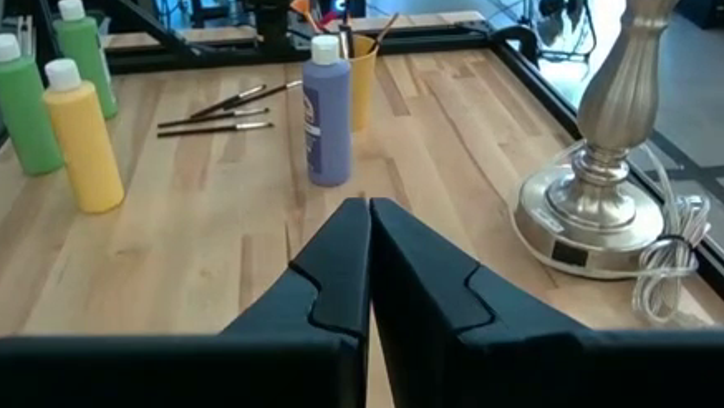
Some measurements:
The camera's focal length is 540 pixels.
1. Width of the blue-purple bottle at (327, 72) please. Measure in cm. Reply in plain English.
Edge to edge, the blue-purple bottle at (327, 72) spans 4.7 cm.
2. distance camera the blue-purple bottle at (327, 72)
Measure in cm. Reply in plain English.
The camera sees the blue-purple bottle at (327, 72) at a depth of 53.2 cm.
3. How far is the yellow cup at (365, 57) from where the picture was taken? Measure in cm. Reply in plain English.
From where the picture was taken, the yellow cup at (365, 57) is about 64.0 cm away.
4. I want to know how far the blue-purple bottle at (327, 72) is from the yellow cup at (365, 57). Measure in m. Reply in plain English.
In the real scene, the blue-purple bottle at (327, 72) and the yellow cup at (365, 57) are separated by 0.120 m, point to point.
